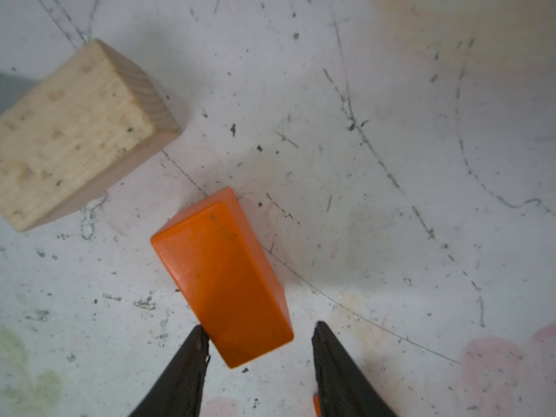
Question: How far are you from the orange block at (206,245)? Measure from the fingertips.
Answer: It's 44 mm.

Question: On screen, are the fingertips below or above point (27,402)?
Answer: The fingertips appear above point (27,402) in the photo.

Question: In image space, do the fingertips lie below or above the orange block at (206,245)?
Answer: In the picture, the fingertips are below the orange block at (206,245).

